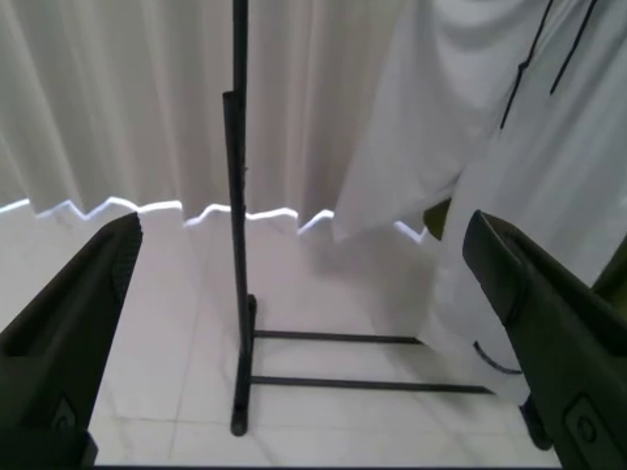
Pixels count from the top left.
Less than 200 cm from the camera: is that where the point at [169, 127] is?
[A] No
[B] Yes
B
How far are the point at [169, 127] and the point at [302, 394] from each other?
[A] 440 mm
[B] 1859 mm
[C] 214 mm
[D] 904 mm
D
